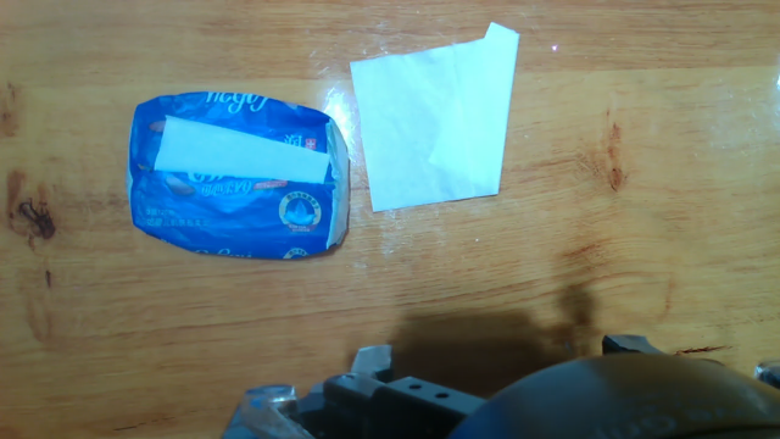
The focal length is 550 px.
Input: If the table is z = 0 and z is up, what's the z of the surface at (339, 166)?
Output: It's 36 mm up.
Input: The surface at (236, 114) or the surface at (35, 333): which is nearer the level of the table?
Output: The surface at (35, 333) is lower.
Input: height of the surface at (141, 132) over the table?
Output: Its height is 46 mm.
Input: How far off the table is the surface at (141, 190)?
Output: Its height is 46 mm.
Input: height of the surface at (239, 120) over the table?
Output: Its height is 34 mm.
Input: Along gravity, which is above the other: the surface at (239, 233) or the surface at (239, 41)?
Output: It's the surface at (239, 233).
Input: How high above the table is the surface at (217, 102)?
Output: Its height is 31 mm.
